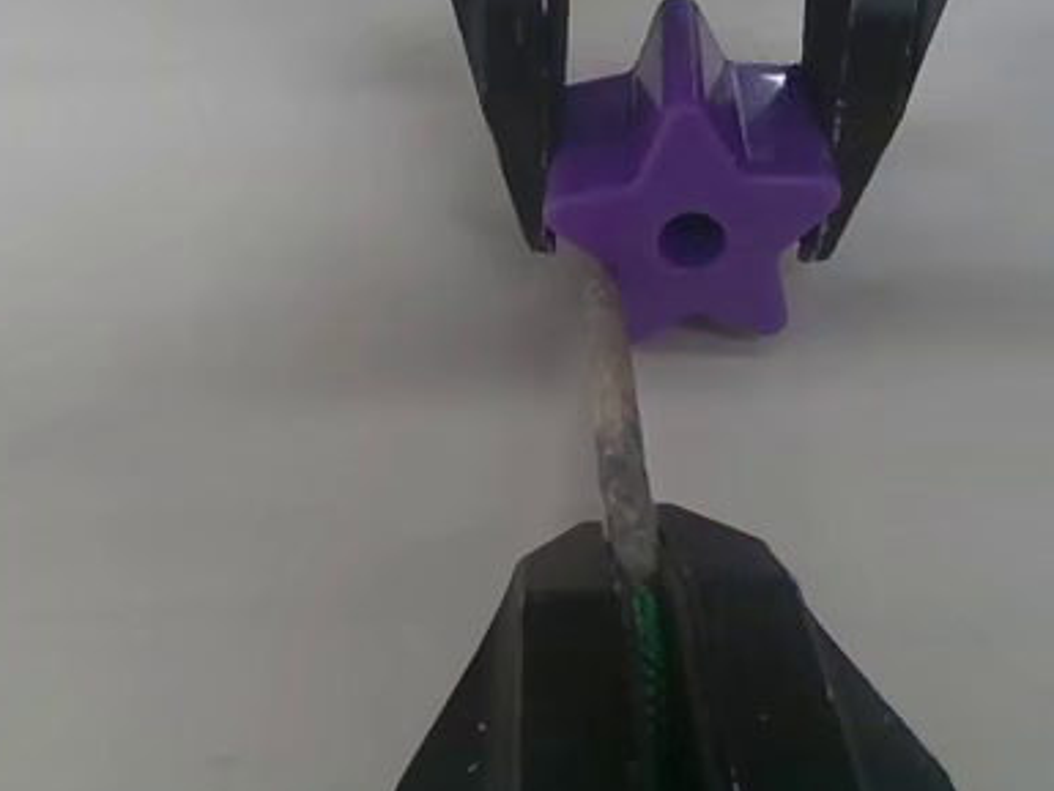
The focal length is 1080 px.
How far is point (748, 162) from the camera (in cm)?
11.5
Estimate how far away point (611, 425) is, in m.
0.109
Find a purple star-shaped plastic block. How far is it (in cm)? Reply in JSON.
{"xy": [693, 173], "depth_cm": 11.4}
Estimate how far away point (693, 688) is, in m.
0.068
